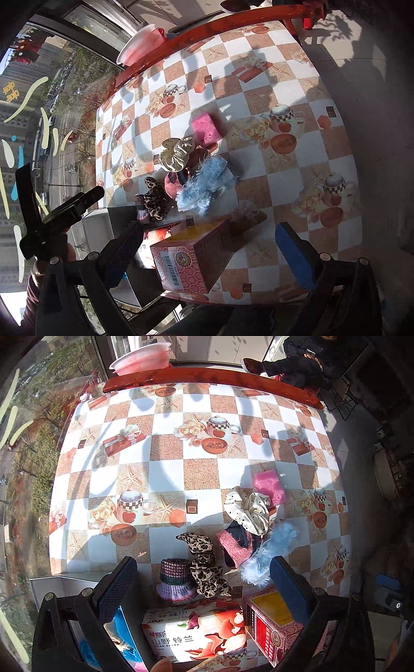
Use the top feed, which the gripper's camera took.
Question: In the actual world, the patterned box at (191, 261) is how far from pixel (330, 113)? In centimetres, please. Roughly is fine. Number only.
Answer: 37

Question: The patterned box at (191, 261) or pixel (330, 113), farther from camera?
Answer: pixel (330, 113)

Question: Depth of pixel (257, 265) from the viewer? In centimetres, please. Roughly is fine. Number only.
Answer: 29

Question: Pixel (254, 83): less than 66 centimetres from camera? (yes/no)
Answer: Yes.

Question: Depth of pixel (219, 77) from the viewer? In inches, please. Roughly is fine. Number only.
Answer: 13

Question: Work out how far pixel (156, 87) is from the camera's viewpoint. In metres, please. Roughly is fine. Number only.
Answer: 0.42

